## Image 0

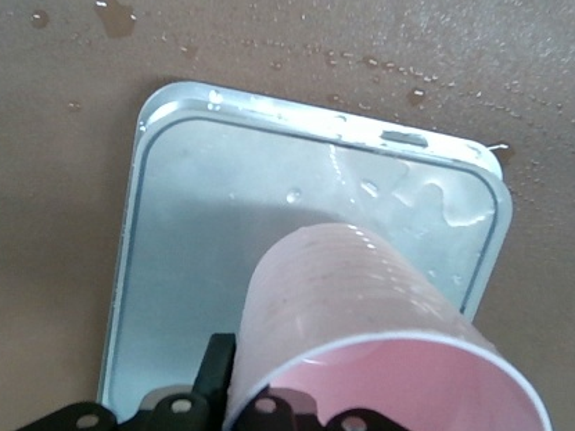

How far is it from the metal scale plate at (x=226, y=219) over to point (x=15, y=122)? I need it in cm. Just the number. 9.8
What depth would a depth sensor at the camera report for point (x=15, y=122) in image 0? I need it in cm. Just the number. 21.2
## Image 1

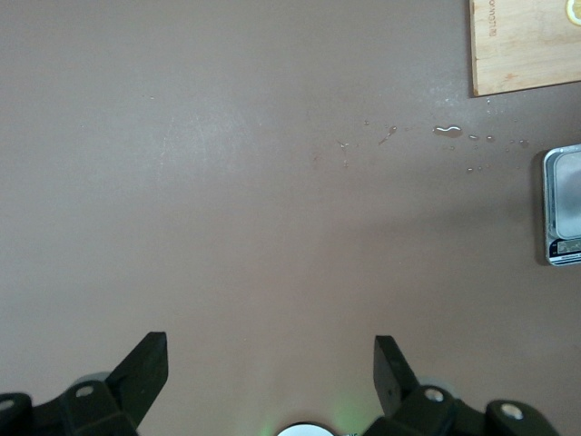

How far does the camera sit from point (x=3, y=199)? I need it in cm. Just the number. 62.1
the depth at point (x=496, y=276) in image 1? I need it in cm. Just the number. 63.2
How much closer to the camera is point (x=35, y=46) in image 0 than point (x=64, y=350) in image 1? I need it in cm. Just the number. 47.7
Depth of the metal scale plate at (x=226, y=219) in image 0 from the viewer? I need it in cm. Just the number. 19.5
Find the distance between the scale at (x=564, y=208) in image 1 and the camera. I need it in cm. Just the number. 56.8
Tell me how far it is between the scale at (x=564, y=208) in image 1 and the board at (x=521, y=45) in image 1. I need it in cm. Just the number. 26.7
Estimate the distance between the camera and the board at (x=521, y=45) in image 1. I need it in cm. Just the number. 54.2
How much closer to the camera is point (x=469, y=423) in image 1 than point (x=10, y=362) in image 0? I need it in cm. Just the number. 15.1
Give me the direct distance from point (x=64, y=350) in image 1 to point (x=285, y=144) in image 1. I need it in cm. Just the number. 58.1
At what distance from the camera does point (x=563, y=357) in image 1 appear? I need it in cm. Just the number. 66.0
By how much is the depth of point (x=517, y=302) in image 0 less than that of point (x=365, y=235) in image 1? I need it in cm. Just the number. 35.6
